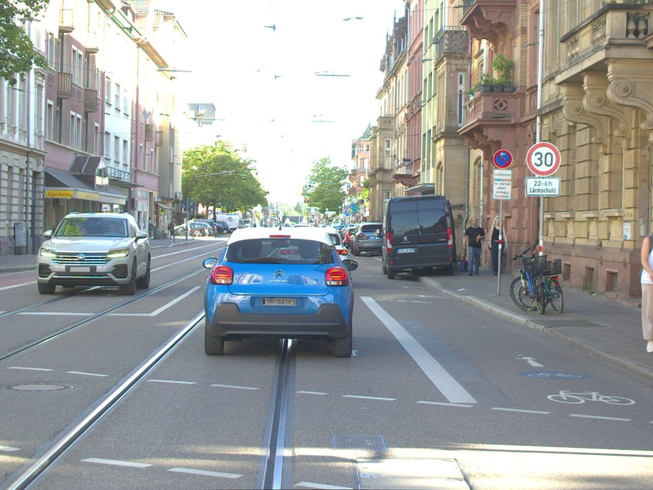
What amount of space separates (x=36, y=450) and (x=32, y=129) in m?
48.2

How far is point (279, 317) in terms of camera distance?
1515 centimetres

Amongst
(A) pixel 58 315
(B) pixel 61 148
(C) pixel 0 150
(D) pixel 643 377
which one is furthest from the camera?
(B) pixel 61 148

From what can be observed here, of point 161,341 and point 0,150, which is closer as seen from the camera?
point 161,341

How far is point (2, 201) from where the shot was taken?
5087 cm

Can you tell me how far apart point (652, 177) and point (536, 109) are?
14.8 meters

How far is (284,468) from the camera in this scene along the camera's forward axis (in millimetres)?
9096

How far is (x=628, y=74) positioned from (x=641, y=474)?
17.0m

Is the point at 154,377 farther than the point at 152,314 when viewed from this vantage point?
No

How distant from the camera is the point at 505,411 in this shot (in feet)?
38.7

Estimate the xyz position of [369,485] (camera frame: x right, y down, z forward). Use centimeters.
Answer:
(26, 144, 842)

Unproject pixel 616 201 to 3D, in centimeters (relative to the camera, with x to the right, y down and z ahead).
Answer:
(612, -91, 2963)

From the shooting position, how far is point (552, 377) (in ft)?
47.8

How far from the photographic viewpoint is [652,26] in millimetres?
25035

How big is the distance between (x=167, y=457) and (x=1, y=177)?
142 feet

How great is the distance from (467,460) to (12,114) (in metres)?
45.7

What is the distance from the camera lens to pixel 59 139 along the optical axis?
203 feet

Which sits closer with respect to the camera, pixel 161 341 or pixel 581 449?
pixel 581 449

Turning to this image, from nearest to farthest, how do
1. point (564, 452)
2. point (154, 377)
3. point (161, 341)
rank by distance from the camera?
point (564, 452), point (154, 377), point (161, 341)

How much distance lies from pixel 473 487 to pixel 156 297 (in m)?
19.6

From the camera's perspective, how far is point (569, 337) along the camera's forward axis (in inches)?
783

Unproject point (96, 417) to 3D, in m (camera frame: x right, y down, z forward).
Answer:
(-1.79, 1.33, 10.86)

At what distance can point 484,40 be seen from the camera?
2165 inches
